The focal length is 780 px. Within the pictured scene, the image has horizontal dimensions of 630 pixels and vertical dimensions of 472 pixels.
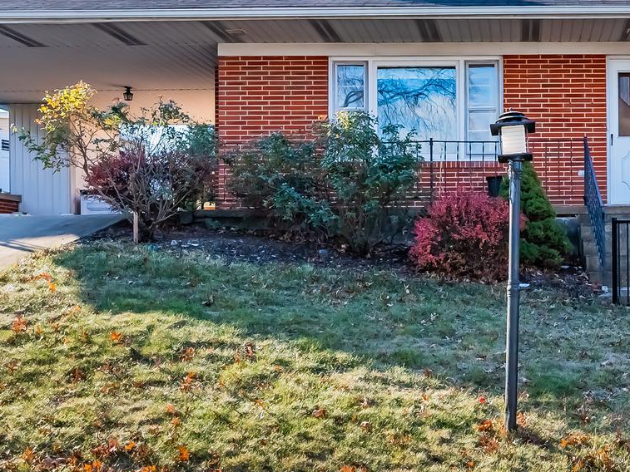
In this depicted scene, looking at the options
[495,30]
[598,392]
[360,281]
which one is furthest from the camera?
[495,30]

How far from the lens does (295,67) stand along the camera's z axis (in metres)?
11.7

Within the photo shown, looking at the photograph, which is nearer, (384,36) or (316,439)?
(316,439)

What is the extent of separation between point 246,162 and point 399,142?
195 centimetres

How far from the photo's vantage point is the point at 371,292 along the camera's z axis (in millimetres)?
7975

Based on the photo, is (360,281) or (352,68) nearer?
(360,281)

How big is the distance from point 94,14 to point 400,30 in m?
3.95

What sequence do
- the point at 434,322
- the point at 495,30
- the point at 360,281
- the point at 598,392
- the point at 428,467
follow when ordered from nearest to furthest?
the point at 428,467 → the point at 598,392 → the point at 434,322 → the point at 360,281 → the point at 495,30

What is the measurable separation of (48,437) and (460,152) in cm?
722

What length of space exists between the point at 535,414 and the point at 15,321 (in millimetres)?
4347

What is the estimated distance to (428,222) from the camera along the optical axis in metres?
8.62

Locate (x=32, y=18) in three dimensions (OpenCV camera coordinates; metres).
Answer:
(-3.58, -2.91, 11.16)

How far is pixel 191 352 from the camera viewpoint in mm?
6512

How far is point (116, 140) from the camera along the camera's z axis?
10100 mm

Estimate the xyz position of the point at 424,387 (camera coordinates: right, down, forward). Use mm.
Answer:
(816, 1087, 5758)

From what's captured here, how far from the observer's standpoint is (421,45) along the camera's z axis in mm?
11208

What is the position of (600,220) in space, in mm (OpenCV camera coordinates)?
(3396, -156, 8888)

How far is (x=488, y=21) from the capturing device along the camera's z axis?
388 inches

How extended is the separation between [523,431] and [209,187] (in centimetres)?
638

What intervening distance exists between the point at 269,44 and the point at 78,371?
21.7ft

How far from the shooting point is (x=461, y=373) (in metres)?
5.97

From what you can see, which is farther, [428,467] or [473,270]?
[473,270]

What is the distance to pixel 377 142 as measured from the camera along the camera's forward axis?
371 inches
